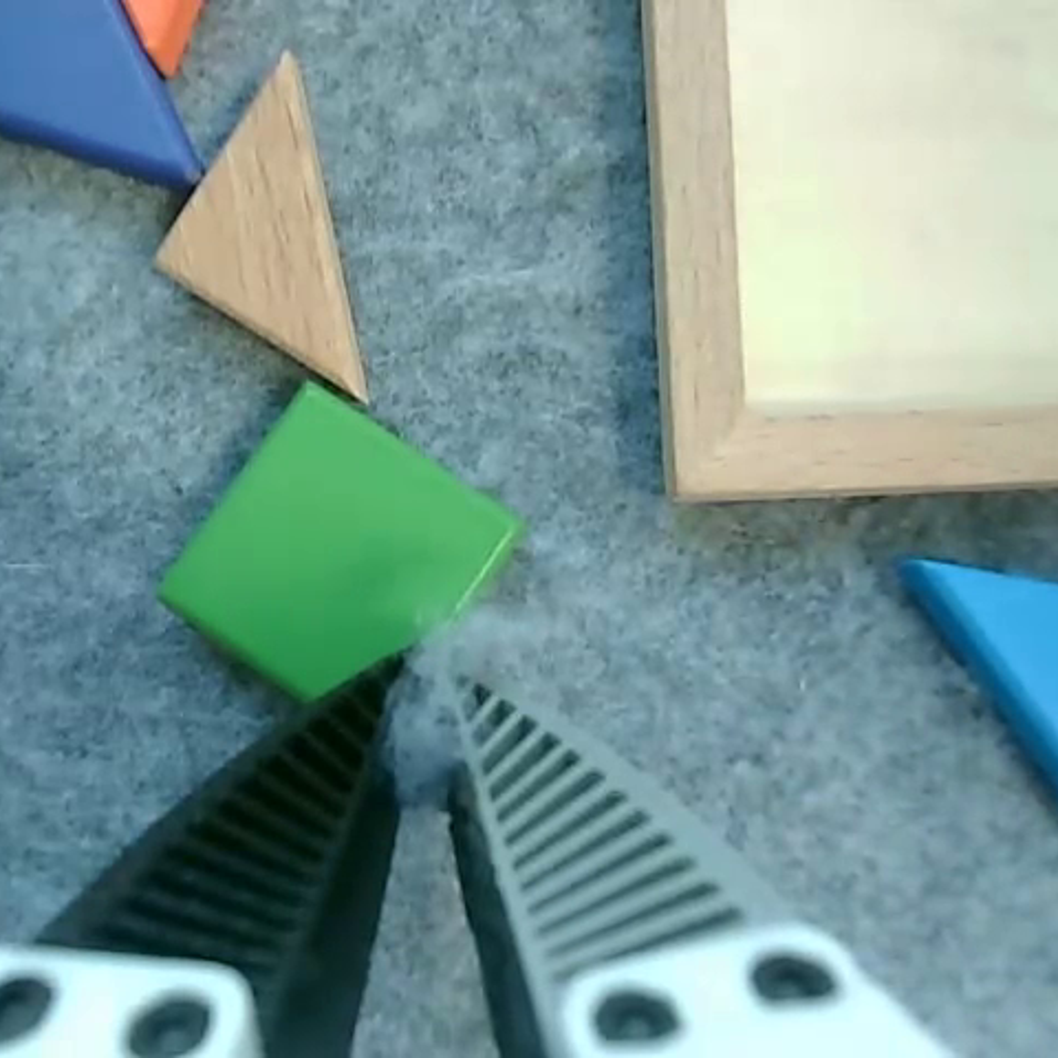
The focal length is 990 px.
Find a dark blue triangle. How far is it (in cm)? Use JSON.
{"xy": [49, 76], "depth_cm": 13.7}
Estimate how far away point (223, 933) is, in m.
0.082
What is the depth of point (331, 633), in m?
0.128
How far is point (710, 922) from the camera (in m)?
0.079
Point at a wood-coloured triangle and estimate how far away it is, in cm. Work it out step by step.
Position in the image: (270, 243)
Opposite edges: (158, 262), (332, 225)
Apparent span = √((332 - 158)² + (262 - 225)²) = 178 px
Actual span ≈ 2.4 cm
Distance = focal length × actual span / apparent span = 990 × 2.4 / 178 = 13.3 cm
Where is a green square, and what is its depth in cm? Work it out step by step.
Position in the image: (340, 543)
Opposite edges: (257, 671), (418, 453)
Apparent span = √((418 - 257)² + (671 - 453)²) = 271 px
Actual span ≈ 3.5 cm
Distance = focal length × actual span / apparent span = 990 × 3.5 / 271 = 12.8 cm
